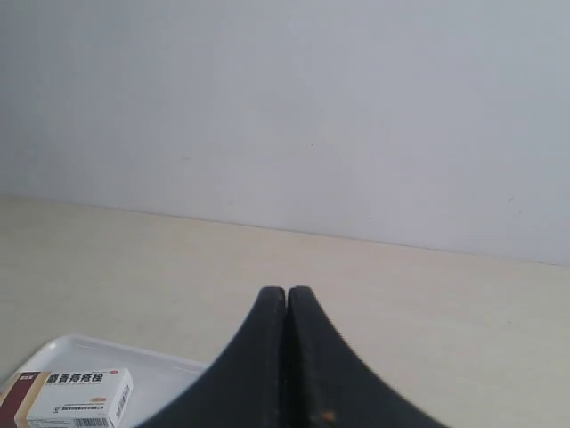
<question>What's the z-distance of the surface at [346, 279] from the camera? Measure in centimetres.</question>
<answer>63.5</answer>
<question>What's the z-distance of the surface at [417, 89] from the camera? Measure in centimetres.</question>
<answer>57.6</answer>
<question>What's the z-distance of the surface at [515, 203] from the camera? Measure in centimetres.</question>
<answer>61.2</answer>
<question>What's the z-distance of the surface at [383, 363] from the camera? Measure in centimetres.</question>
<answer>50.3</answer>
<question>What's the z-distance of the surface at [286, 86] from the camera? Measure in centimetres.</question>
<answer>63.0</answer>
